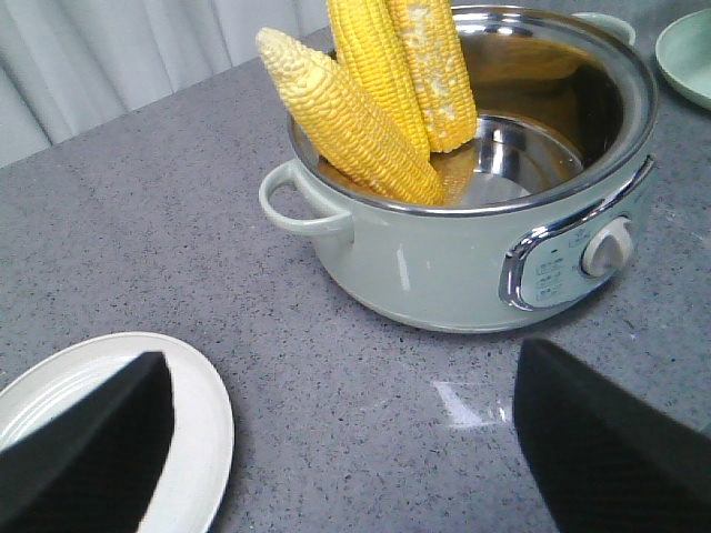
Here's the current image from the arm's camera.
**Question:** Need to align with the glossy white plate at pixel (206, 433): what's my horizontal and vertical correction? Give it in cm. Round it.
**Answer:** 9 cm to the left, then 18 cm down

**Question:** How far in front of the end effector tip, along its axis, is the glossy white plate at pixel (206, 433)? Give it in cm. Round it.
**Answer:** about 19 cm

